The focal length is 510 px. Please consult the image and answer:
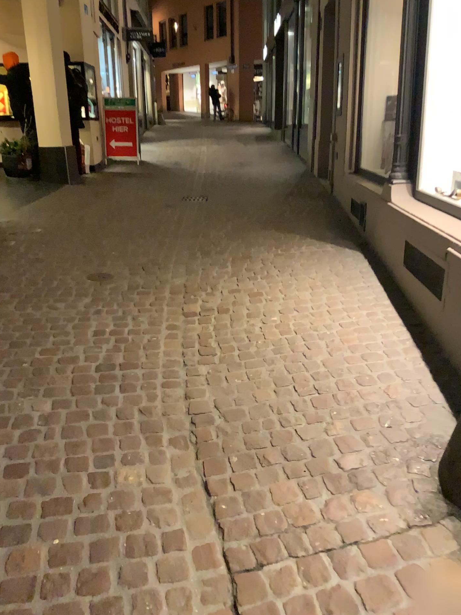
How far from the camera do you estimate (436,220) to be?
9.52 ft

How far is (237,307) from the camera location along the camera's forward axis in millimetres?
3330

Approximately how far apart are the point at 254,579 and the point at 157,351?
1476mm

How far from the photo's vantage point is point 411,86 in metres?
3.56

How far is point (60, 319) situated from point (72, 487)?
4.91 ft

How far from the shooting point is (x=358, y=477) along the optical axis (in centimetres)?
186

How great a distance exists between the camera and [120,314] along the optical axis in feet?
10.6

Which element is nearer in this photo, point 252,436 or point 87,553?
point 87,553

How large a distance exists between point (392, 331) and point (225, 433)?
1.26 metres

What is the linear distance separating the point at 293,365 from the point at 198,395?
1.71 feet

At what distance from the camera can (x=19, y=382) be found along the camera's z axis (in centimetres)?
245

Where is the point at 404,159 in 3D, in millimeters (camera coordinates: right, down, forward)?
(1250, -1060, 3674)

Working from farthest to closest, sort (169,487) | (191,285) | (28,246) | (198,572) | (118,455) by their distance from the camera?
(28,246) → (191,285) → (118,455) → (169,487) → (198,572)

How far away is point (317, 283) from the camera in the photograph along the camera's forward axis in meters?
3.66

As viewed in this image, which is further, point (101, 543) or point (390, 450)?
point (390, 450)

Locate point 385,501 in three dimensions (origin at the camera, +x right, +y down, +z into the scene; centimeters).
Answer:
(52, 66, 175)

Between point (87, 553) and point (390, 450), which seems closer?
point (87, 553)

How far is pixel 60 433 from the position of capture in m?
2.10

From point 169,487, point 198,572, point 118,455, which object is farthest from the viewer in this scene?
point 118,455

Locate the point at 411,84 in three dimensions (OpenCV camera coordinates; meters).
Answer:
(1.26, -1.55, 3.56)

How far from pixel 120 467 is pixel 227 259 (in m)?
2.58

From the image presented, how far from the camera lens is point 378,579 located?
1482mm

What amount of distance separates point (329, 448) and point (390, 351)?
86cm
